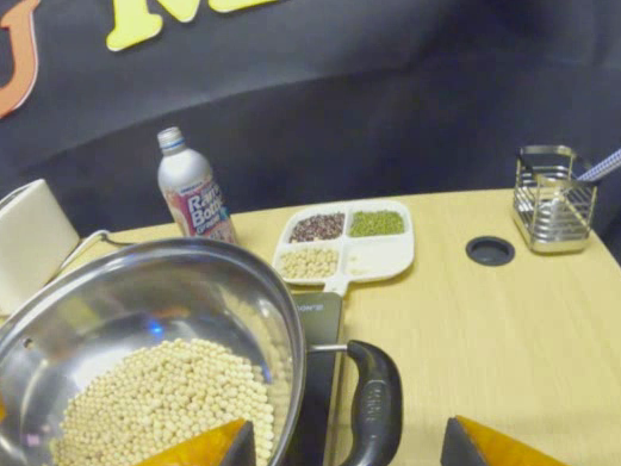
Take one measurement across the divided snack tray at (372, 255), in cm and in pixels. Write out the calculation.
Actual size: about 16.3 cm
Edge pixels: (275, 255), (413, 240)
Size in the image = sqrt((413 - 275)^2 + (255 - 240)^2) = 139 px
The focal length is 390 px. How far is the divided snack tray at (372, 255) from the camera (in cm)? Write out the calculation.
Depth = focal length * actual size / size in the image = 390 * 16.3 / 139 = 45.7 cm
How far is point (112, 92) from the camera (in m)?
0.532
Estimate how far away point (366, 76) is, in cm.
51.6
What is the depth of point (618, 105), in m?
0.456
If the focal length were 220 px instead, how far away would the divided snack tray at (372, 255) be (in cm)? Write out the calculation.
Depth = focal length * actual size / size in the image = 220 * 16.3 / 139 = 25.8 cm
